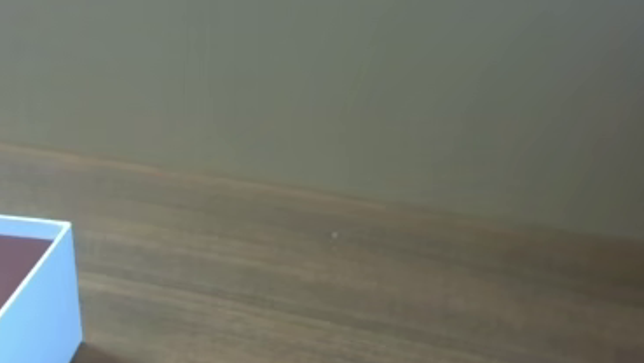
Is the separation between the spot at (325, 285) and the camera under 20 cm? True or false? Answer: false
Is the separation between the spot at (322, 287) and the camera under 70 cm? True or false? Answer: true
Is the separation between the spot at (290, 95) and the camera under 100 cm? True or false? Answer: true
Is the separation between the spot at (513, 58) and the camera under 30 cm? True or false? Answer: false
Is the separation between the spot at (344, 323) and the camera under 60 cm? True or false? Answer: true
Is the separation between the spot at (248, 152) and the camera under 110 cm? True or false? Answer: true
